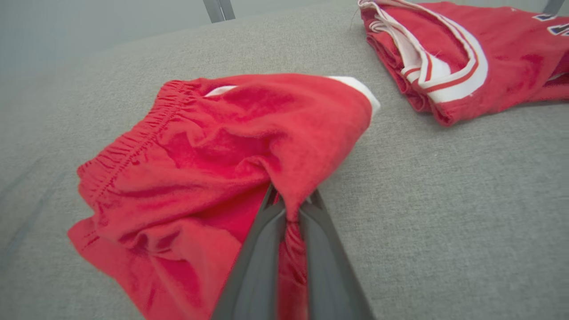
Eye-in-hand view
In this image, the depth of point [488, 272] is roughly 108 mm.
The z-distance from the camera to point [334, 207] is 136 mm.
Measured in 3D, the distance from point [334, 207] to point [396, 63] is 135 mm.
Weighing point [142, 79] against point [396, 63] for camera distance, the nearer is point [396, 63].
